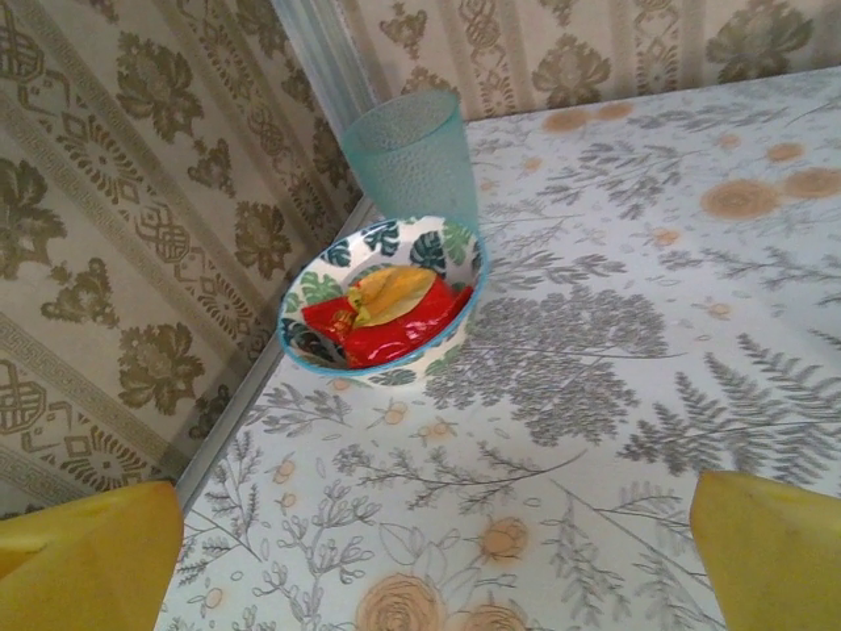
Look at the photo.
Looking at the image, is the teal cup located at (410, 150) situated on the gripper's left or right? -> left
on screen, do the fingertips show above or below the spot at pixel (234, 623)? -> above
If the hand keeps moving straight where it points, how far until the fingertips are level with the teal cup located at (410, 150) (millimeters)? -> 237
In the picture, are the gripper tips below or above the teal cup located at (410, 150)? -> below
